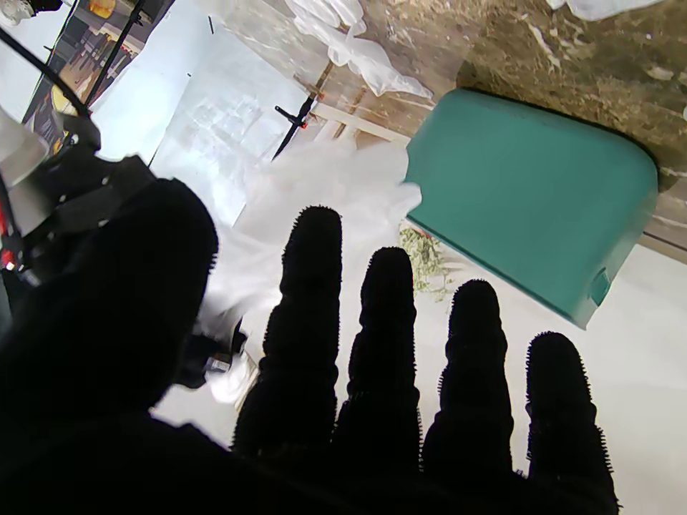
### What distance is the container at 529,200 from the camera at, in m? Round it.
0.33 m or so.

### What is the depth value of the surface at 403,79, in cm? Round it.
It's roughly 46 cm from the lens.

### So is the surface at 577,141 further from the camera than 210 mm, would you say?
yes

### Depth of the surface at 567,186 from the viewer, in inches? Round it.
12 in.

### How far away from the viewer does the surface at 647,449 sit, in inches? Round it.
The camera is 19 in from the surface at 647,449.

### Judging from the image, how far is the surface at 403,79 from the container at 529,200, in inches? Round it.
Close to 9 in.

